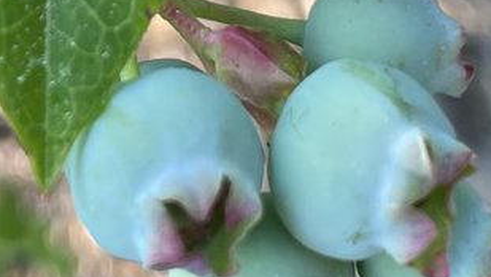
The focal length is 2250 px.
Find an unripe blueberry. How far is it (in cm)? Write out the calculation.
Pixel: (367, 166)
Edges: (310, 74), (437, 276)
Span in the image = sqrt((437 - 310)^2 + (276 - 74)^2) = 239 px
Real span: about 1.5 cm
Distance = focal length * real span / span in the image = 2250 * 1.5 / 239 = 14.1 cm
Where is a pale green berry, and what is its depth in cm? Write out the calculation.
Pixel: (169, 171)
Edges: (162, 61), (173, 263)
Span in the image = sqrt((173 - 162)^2 + (263 - 61)^2) = 202 px
Real span: about 1.2 cm
Distance = focal length * real span / span in the image = 2250 * 1.2 / 202 = 13.4 cm
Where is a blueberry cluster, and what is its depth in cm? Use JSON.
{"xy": [153, 128], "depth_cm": 13.7}
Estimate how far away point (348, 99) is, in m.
0.141
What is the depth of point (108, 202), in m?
0.138
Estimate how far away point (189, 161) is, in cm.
13.7
